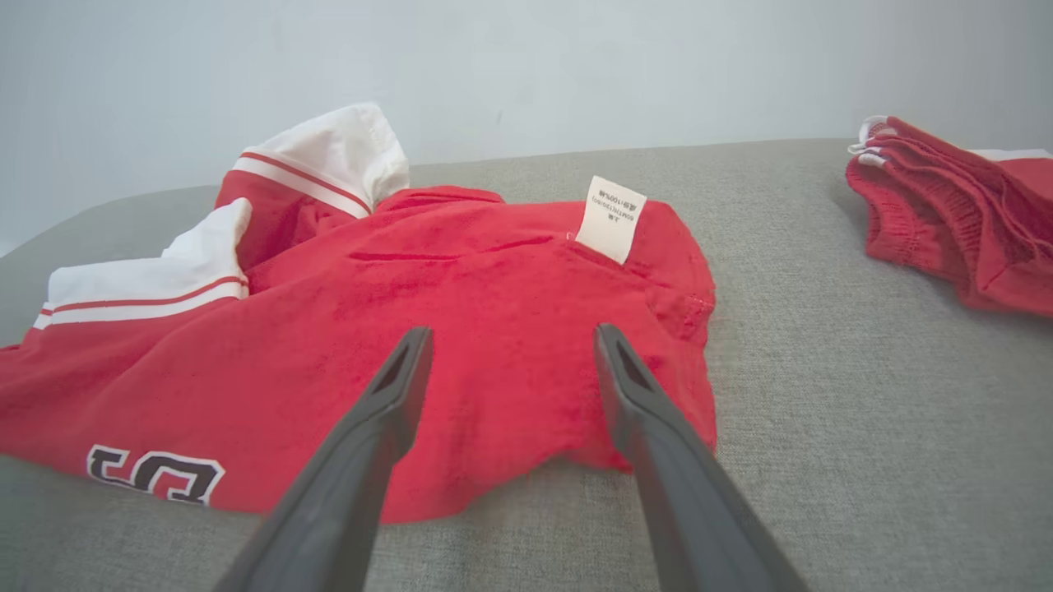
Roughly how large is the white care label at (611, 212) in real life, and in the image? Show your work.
Actual size ~ 3.0 cm
Edges: (599, 251), (620, 186)
Apparent size = sqrt((620 - 599)**2 + (251 - 186)**2) = 68 px
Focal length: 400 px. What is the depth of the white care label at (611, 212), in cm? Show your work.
Depth = focal length * actual size / apparent size = 400 * 3.0 / 68 = 17.6 cm
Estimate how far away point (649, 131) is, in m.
0.54
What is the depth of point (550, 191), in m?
0.32
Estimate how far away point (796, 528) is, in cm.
13.8
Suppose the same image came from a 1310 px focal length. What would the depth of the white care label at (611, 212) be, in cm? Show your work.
Depth = focal length * actual size / apparent size = 1310 * 3.0 / 68 = 57.8 cm
